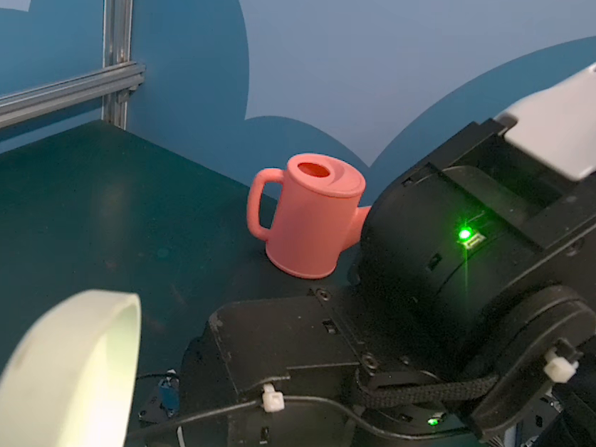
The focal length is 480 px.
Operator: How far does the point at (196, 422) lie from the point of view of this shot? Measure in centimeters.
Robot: 16.7
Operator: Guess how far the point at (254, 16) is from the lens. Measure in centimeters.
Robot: 68.1
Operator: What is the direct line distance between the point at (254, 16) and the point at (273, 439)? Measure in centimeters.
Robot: 61.6
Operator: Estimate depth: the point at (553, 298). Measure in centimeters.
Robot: 16.8
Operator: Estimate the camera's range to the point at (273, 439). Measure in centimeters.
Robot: 17.1
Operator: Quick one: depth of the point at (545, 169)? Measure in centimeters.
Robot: 19.3
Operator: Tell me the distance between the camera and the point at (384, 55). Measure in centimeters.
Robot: 64.6
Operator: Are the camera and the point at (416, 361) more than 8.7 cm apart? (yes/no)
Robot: yes
